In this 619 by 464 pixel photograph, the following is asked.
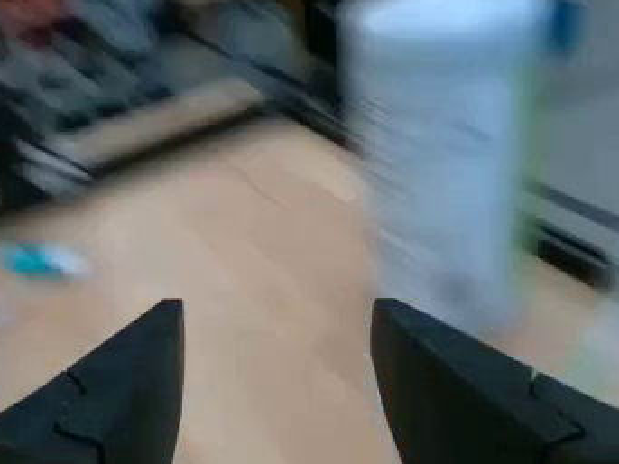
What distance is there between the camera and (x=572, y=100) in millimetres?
2585

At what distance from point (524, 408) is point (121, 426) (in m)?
0.04

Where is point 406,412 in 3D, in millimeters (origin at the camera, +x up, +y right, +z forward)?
(-28, 15, 94)

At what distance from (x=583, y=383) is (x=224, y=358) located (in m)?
0.23

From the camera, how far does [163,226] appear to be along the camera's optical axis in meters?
0.60

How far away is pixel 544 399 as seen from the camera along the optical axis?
0.07 m

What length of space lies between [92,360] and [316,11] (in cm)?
302.2

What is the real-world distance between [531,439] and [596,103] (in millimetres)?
2745

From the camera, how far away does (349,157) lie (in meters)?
0.67

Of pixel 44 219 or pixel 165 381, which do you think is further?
pixel 44 219

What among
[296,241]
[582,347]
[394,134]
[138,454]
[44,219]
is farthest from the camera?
[44,219]

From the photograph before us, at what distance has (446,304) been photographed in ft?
1.34

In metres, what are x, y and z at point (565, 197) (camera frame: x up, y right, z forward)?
(0.111, 0.806, 2.000)

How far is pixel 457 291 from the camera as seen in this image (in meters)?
0.40

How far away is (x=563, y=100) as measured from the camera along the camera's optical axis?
2598 mm

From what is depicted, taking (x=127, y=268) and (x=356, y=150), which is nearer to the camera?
(x=127, y=268)

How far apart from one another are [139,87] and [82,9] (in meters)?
0.36

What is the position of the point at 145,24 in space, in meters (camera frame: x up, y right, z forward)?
(0.790, -0.625, 2.136)

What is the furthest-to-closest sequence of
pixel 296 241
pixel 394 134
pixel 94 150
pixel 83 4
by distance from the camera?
1. pixel 83 4
2. pixel 94 150
3. pixel 296 241
4. pixel 394 134

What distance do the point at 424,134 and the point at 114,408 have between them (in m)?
0.30

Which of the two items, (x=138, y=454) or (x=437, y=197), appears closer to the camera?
(x=138, y=454)

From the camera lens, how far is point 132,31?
2.12 meters

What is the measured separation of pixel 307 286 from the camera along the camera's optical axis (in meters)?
0.49
